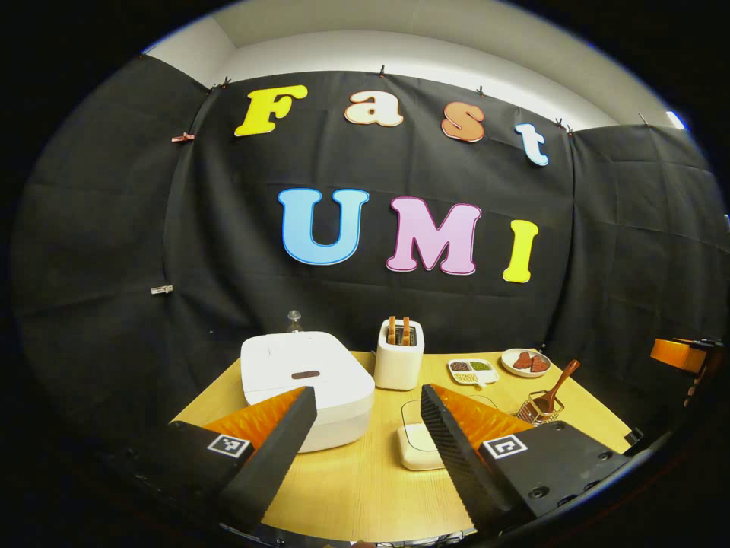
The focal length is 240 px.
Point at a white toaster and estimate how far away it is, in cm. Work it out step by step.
Position in the image: (399, 358)
Edges: (376, 351), (422, 356)
Size in pixels = sqrt((422 - 376)**2 + (356 - 351)**2) = 46 px
Real size ~ 12.0 cm
Distance from the camera = focal length * real size / size in pixels = 240 * 12.0 / 46 = 62.6 cm
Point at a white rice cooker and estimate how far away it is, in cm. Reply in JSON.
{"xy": [303, 380], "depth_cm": 38.0}
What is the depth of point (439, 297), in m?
0.88
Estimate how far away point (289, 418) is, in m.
0.09
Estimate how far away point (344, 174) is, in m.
0.81
